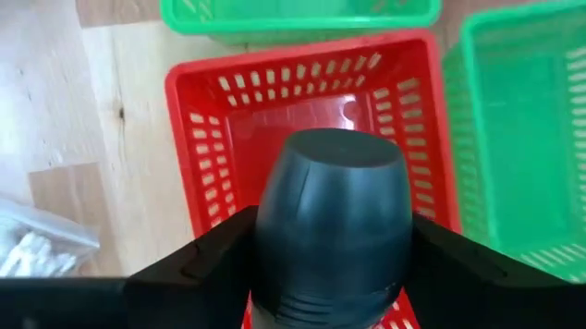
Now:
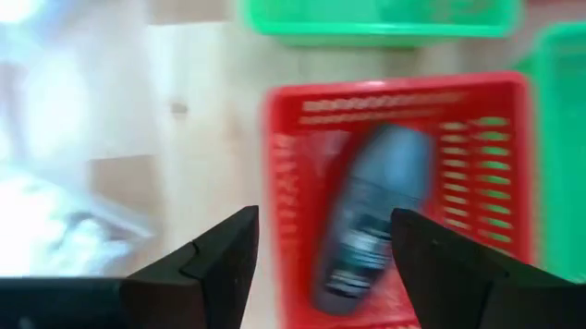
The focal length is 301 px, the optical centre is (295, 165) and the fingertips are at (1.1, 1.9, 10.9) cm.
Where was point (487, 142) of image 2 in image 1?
[411, 105]
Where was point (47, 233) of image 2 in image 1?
out of view
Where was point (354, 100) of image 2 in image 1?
[272, 72]
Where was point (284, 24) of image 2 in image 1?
[215, 22]
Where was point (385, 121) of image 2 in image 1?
[320, 94]
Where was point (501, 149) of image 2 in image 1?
[422, 110]
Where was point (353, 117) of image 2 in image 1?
[284, 92]
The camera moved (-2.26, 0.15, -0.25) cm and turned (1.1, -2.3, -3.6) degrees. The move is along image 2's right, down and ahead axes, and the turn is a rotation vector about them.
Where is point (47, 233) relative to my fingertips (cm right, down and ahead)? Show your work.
Same point in image 1: out of view, so can't triangulate
Depth ≈ 17.7 cm
Right of the camera ≈ -14.8 cm
Down from the camera ≈ 4.0 cm
From the fingertips = (right, down, depth) − fingertips = (-14.8, 4.0, 17.7) − (1.1, 1.9, 10.9) = (-15.9, 2.1, 6.8) cm
Would closing now pinch that exact spot? no
